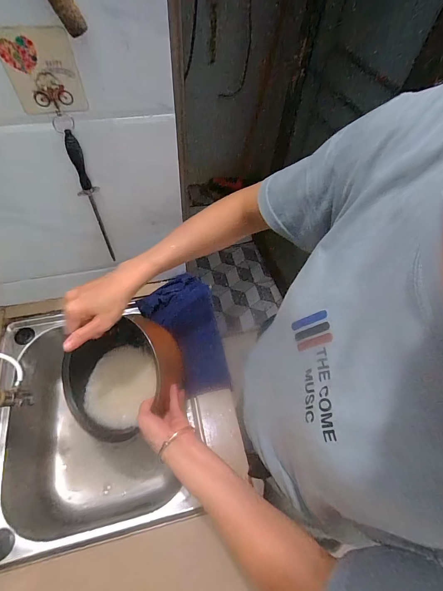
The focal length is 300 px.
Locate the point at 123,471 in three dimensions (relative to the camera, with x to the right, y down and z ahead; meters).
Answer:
(-0.222, 0.396, 0.687)

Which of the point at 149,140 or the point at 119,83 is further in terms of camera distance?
the point at 149,140

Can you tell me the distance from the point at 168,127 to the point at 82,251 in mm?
285

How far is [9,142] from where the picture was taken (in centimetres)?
39.8

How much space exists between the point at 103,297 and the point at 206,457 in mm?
260

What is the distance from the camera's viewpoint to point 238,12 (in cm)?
34.8

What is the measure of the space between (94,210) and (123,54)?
0.23m

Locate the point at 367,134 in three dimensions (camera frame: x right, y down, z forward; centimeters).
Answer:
(12.9, -14.3, 27.0)

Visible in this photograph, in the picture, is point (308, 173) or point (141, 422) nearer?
point (308, 173)

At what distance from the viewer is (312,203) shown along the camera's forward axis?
344mm

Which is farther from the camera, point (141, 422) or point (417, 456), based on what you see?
point (141, 422)

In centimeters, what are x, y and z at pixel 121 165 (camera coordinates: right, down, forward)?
(-15.5, -20.2, 47.2)

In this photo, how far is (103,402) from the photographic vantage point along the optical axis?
21.58 inches

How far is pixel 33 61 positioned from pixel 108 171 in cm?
15.5

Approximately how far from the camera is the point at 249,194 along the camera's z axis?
44.6 cm

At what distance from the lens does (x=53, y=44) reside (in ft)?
1.08

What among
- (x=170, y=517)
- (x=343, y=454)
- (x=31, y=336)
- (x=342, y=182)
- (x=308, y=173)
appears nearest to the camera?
(x=343, y=454)

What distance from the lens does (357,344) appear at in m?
0.24

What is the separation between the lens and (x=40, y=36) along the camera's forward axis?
1.058ft

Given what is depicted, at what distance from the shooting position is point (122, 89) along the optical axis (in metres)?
0.39

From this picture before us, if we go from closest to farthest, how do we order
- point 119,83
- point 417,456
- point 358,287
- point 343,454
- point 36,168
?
1. point 417,456
2. point 343,454
3. point 358,287
4. point 119,83
5. point 36,168

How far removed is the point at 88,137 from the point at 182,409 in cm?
42.4

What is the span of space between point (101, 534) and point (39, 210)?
1.726 ft
